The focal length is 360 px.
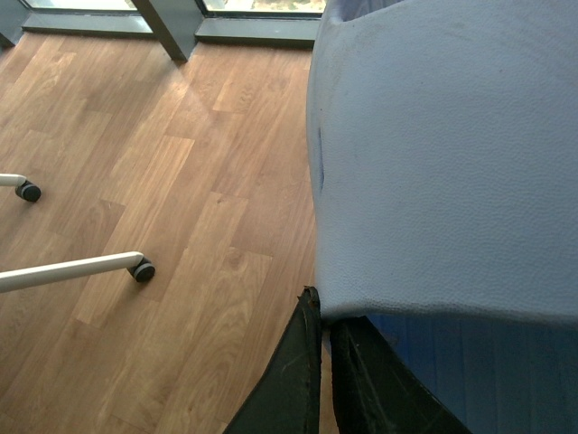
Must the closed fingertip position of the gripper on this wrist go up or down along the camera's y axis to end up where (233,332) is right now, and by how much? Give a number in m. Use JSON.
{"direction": "down", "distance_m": 0.184}

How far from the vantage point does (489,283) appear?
0.062 metres

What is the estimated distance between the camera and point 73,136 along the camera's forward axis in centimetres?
102.8

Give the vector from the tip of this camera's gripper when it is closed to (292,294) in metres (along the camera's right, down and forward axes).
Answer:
(-0.002, 0.113, 0.571)

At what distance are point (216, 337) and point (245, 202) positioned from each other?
28.7cm

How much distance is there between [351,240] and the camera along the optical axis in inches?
3.04

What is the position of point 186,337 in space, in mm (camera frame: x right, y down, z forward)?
(-196, 222, 691)

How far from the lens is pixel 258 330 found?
66.1 cm

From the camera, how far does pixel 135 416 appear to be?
0.654 m

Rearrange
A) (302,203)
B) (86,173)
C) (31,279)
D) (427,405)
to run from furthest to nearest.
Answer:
(86,173) → (302,203) → (31,279) → (427,405)

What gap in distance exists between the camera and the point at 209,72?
993 millimetres

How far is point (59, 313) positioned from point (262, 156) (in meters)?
0.571

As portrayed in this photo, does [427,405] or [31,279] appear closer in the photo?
[427,405]

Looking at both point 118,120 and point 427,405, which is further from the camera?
point 118,120

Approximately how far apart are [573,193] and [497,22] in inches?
1.69

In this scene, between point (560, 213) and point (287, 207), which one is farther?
point (287, 207)

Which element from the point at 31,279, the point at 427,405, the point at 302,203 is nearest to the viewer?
the point at 427,405

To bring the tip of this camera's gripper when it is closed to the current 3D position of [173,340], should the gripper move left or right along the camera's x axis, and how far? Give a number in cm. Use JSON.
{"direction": "left", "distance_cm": 23.1}

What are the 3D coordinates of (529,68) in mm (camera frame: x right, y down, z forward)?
(48, -31, 71)

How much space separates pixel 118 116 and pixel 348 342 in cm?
111.4

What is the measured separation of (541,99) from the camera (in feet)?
0.223

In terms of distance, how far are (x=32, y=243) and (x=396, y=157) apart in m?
1.060

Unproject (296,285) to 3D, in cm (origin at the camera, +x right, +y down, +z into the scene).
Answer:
(1.5, 11.8, 67.8)

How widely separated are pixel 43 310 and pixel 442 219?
0.960 m

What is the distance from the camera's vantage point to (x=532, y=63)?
0.235 ft

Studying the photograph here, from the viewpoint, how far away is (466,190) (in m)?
0.066

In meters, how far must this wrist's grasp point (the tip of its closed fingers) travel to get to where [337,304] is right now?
0.026
